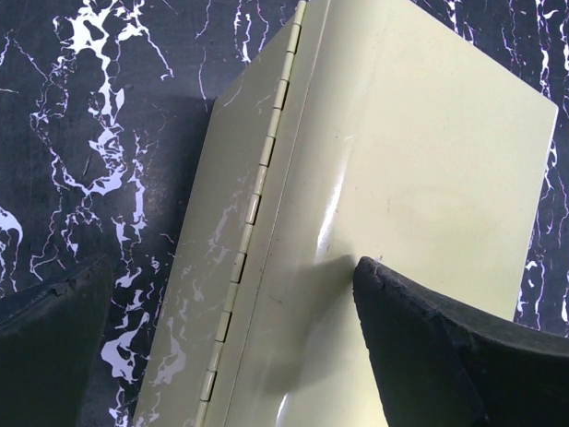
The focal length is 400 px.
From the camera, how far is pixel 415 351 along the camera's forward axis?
0.344ft

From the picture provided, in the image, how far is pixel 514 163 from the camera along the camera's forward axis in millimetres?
205

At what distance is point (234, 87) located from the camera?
0.876 ft

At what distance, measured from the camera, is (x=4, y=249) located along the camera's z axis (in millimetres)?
270

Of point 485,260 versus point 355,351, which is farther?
point 485,260

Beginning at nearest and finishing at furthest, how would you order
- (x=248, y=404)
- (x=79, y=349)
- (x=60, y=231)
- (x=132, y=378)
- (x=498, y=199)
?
(x=79, y=349) < (x=248, y=404) < (x=498, y=199) < (x=60, y=231) < (x=132, y=378)

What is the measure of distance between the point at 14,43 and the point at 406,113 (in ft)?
0.922

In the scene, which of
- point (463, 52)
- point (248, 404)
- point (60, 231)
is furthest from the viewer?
point (60, 231)

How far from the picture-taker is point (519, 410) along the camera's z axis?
7.0 centimetres

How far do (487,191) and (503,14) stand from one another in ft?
1.167

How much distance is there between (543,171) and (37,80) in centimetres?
33.1

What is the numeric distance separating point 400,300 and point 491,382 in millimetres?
38

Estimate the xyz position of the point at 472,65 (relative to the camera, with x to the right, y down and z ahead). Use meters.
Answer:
(0.081, -0.064, 0.184)

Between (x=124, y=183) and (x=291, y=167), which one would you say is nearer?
(x=291, y=167)

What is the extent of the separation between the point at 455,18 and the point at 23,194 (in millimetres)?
438

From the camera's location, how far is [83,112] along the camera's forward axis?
0.290m

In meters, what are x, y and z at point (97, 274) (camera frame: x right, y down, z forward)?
(-0.062, 0.020, 0.126)

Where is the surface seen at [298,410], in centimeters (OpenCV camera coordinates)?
(0.5, 7.3, 14.7)

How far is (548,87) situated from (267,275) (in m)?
0.476

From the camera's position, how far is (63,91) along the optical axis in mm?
284

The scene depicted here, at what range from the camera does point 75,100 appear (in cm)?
28.8

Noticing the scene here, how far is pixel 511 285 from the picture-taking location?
21.3cm

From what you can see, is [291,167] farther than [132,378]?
No
